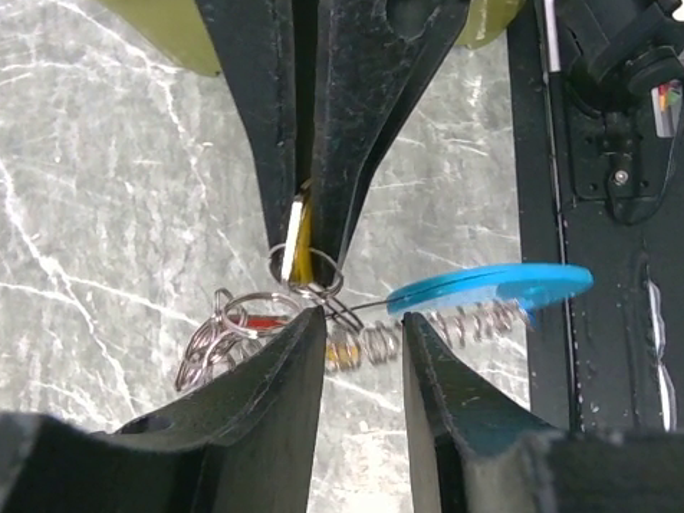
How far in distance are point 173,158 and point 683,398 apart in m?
0.482

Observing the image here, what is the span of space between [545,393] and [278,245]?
0.373 meters

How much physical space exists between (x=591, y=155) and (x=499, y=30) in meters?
0.138

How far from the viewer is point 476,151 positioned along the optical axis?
48.2 cm

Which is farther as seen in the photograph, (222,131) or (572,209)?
(222,131)

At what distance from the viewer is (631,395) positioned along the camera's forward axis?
41.9cm

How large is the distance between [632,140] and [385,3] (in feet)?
1.425

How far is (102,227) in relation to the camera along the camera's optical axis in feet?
1.775

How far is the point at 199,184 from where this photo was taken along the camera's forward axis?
20.83 inches

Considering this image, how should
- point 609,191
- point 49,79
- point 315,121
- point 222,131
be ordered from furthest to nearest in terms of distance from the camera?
point 49,79 → point 222,131 → point 609,191 → point 315,121

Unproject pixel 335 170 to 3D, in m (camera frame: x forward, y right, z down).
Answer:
(0.110, -0.001, -0.017)

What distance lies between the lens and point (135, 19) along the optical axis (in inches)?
16.90

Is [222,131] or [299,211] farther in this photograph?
[222,131]

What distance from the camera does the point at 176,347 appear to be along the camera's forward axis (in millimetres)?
504

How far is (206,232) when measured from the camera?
51.9 centimetres

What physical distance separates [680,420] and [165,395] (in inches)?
16.50

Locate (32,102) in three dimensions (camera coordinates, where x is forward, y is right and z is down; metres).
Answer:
(0.583, -0.309, -0.154)

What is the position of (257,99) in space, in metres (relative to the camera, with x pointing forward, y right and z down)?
(0.102, -0.015, -0.028)

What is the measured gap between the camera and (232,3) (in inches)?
3.44

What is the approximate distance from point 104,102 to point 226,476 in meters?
0.577

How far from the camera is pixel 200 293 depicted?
509 millimetres

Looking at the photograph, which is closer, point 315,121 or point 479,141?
point 315,121

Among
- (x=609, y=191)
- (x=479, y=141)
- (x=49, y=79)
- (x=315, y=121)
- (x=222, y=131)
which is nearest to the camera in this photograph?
(x=315, y=121)
